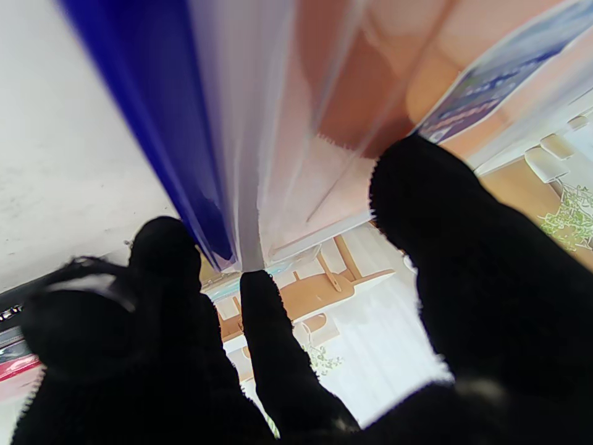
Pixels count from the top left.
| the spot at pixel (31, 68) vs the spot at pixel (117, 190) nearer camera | spot at pixel (31, 68) |
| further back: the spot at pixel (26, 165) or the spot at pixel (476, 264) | spot at pixel (26, 165) |
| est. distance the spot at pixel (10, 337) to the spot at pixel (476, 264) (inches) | 11.1 |
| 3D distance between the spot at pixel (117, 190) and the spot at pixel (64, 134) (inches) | 2.4 |
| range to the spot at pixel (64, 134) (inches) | 4.8 |
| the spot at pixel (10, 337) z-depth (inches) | 8.2 |
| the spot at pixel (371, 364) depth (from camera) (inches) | 22.0 |
